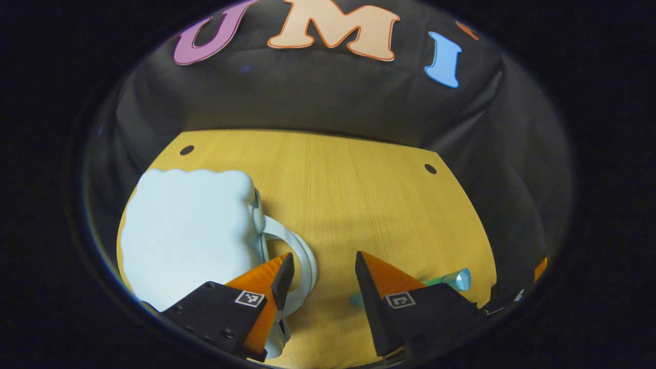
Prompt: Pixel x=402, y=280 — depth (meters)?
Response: 0.089 m.

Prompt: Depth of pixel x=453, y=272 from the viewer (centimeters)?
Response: 25.7 cm.

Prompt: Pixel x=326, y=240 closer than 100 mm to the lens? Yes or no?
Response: No.

